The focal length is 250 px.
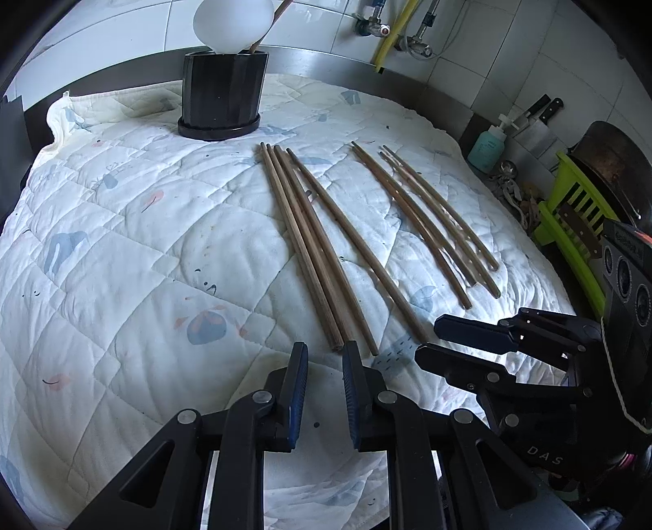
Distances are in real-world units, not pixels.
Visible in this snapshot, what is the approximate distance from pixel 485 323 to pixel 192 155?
304mm

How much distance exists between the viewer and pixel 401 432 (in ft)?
0.204

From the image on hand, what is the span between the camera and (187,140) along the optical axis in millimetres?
231

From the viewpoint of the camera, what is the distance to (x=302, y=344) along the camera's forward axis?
11.8cm

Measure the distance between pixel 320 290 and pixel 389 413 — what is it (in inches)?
3.77

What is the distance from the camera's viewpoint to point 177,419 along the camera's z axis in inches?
2.46

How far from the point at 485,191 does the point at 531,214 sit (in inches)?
7.20

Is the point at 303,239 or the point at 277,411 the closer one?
the point at 277,411

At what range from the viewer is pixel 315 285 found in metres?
0.158

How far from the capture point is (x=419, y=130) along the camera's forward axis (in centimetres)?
44.5

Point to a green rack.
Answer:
(571, 228)

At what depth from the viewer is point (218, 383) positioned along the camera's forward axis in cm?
11.2

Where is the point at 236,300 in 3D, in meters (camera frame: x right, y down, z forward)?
(-0.053, 0.010, 0.141)

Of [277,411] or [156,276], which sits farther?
[156,276]

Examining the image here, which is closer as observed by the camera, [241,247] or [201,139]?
[241,247]

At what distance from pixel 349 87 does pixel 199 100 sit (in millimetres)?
378

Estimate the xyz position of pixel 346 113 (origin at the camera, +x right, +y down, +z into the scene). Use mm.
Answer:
(37, -326, 400)

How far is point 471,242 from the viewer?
0.240 m
